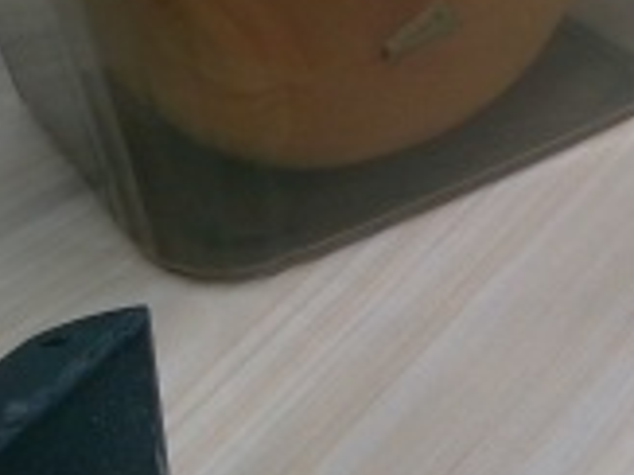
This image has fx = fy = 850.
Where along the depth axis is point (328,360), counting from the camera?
20.5 cm
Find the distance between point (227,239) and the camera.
21.6 cm
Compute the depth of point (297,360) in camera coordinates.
20.5 cm
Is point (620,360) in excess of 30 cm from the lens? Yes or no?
No
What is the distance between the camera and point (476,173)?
24.6 cm
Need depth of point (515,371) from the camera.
19.9 cm
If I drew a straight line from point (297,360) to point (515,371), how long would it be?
5.2 cm
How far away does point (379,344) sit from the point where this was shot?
20.8 cm
